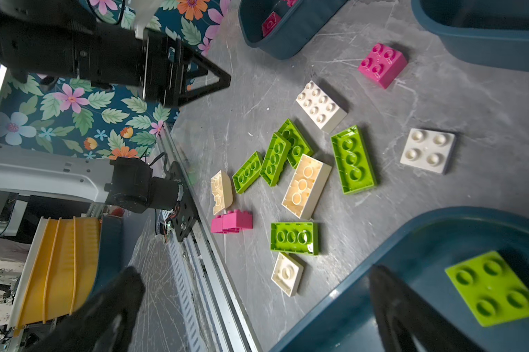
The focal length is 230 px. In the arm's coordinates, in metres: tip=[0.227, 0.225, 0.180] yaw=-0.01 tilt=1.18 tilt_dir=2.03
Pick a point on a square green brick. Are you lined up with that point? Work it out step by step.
Square green brick: pixel (493, 289)
Spot straight below the gripper: (360, 278)
Gap right in the picture ≈ 0.061 m
Gap up in the picture ≈ -0.007 m
Picture right, in the arm's axes = (cos(yaw), sin(yaw)) = (cos(-0.01), sin(-0.01)) = (1.000, -0.010)
Picture up, in the arm's axes = (-sin(yaw), cos(yaw)) = (0.010, 1.000)
Move = gap right × picture right + gap up × picture up = 0.061 × (1.000, -0.010) + (-0.007) × (0.010, 1.000) = (0.061, -0.008) m
New position = tip + move = (0.227, 0.225) + (0.061, -0.008) = (0.288, 0.217) m
Length of the move = √(0.061² + (-0.008)²) = 0.062 m
Lined up (within 0.02 m)? 0.062 ≥ 0.02, so no
